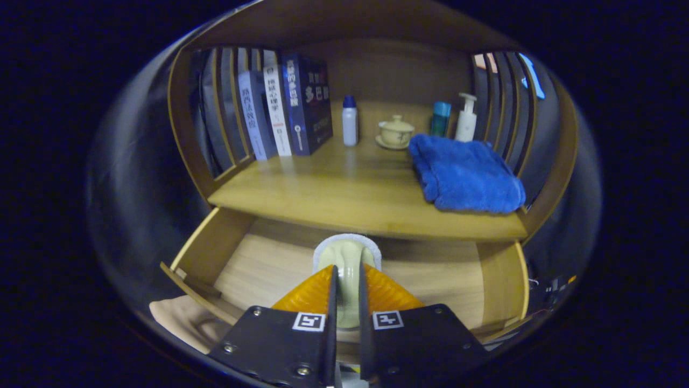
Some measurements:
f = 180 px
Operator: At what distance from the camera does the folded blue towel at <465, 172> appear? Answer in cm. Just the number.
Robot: 20.0
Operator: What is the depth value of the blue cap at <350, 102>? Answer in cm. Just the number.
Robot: 33.1
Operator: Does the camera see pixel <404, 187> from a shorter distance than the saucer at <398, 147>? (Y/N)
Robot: Y
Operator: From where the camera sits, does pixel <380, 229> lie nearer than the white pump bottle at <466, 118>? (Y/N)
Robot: Y
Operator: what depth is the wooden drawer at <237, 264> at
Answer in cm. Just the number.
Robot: 27.6
